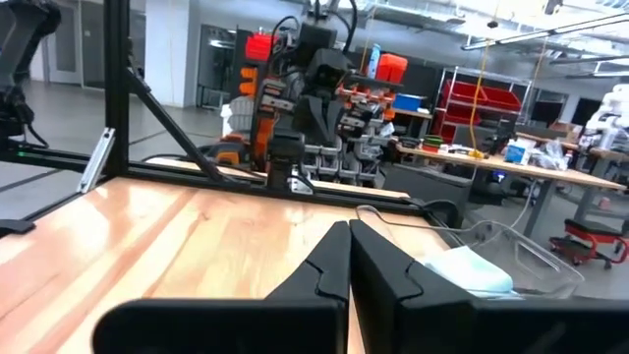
Query: Between the spot at pixel column 175, row 233 and the spot at pixel column 56, row 64, which is nearer the lens?
A) the spot at pixel column 56, row 64 B) the spot at pixel column 175, row 233
Result: B
Query: Which one is deeper in the image, the spot at pixel column 226, row 20 or the spot at pixel column 107, row 292?
A) the spot at pixel column 107, row 292 B) the spot at pixel column 226, row 20
Result: B
Query: how far away is the spot at pixel column 174, row 234 from the spot at pixel column 56, row 64
A) 12.53 m B) 3.08 m C) 6.22 m D) 1.53 m
Result: C
Query: How distant is the spot at pixel column 501, row 153 from the spot at pixel column 226, row 20?
A) 4.23 m B) 18.83 m C) 2.01 m D) 8.93 m
Result: A
